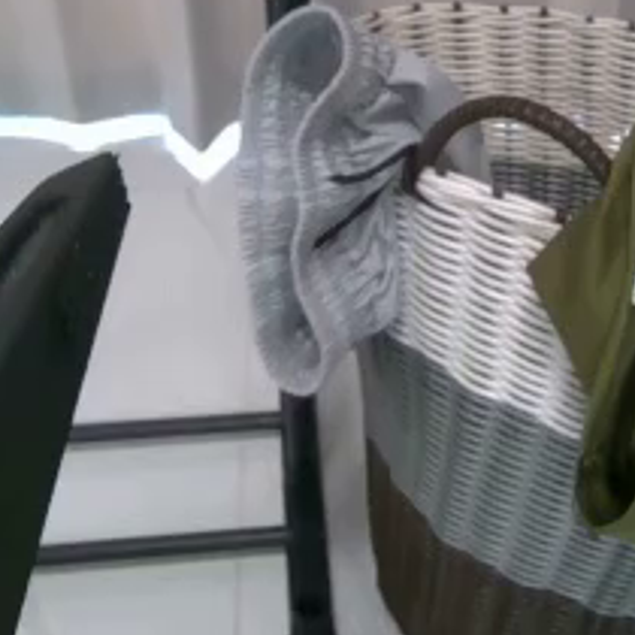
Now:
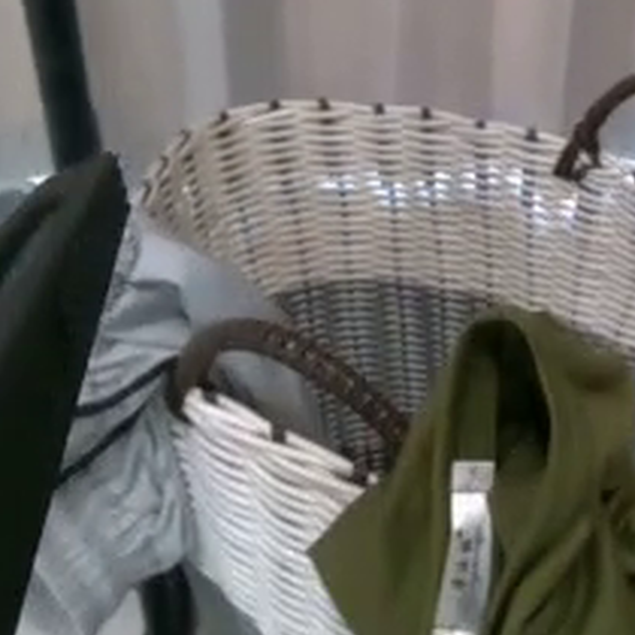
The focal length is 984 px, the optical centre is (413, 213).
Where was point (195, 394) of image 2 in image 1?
[428, 171]
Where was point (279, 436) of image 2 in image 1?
[498, 195]
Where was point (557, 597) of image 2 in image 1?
out of view
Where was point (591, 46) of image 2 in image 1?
[634, 1]
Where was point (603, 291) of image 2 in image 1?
out of view
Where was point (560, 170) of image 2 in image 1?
out of view
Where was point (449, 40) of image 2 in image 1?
out of view
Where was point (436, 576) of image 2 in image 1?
out of view
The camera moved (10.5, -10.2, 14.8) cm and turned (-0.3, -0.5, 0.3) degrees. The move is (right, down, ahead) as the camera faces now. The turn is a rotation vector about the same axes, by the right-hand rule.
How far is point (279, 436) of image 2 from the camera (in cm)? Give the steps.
In image 1: (498, 195)
Lens distortion: small
With the camera's turn undone = (498, 195) rotated by (0.3, 0.5, -0.3) degrees = (507, 189)
Parallax in y = 189 − 436 = -247 px
Pixels from centre = 189 − 213 = -24 px
Depth = (focal length × move down − pixels from centre × move ahead) ÷ parallax = (984 × (-10.2) − (-24) × 14.8) ÷ (-247) = (-10036.8 − (-355.2)) ÷ (-247) = -9681.6 ÷ (-247) = 39.2 cm
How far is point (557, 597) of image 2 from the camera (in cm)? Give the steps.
In image 1: out of view, so can't triangulate
Depth by eye ≈ 31.3 cm
